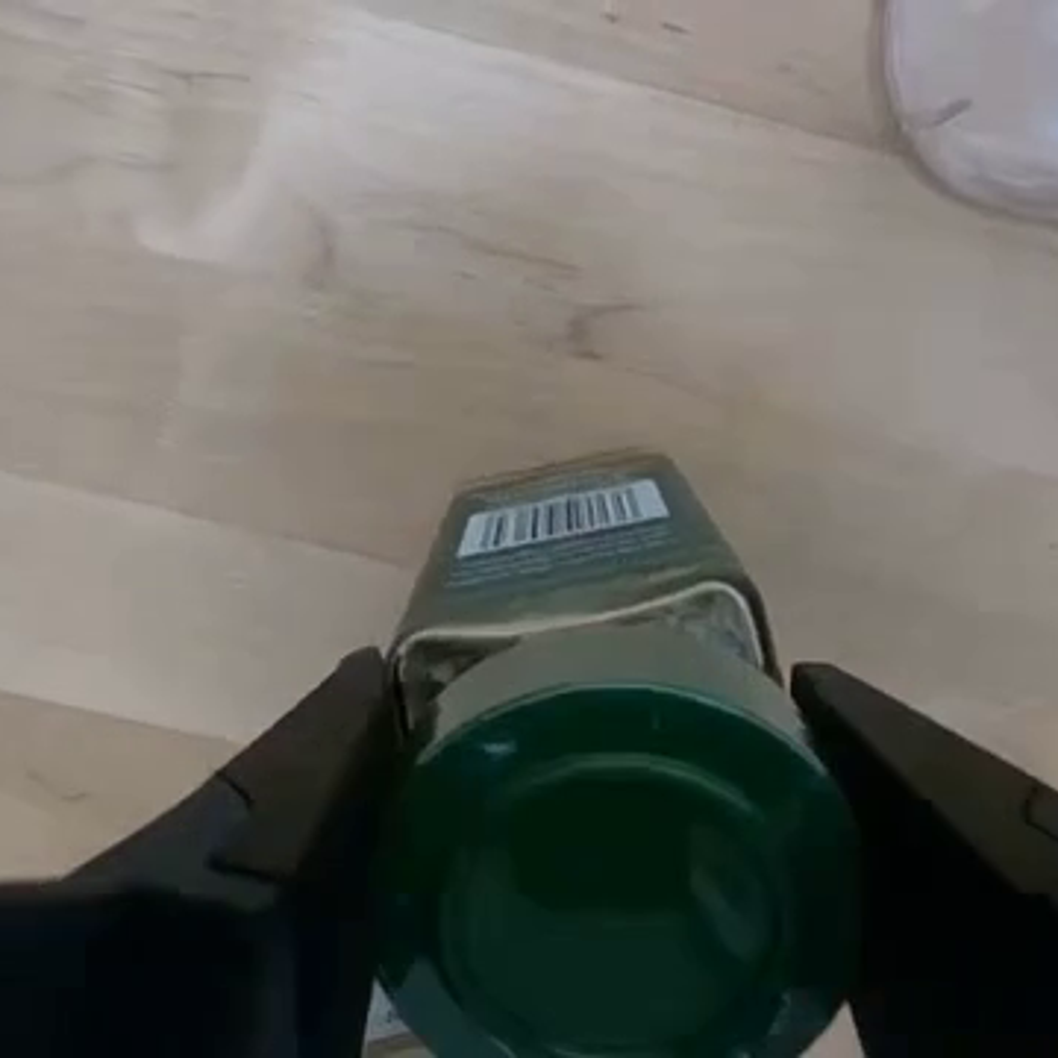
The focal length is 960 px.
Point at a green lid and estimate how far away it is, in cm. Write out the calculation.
Pixel: (615, 891)
Edges: (392, 841), (850, 841)
Size in the image = 850 − 392 = 458 px
Real size ≈ 3.7 cm
Depth = focal length × real size / size in the image = 960 × 3.7 / 458 = 7.8 cm
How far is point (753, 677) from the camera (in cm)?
8.2
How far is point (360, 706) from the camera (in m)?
0.09
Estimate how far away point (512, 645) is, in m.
0.09
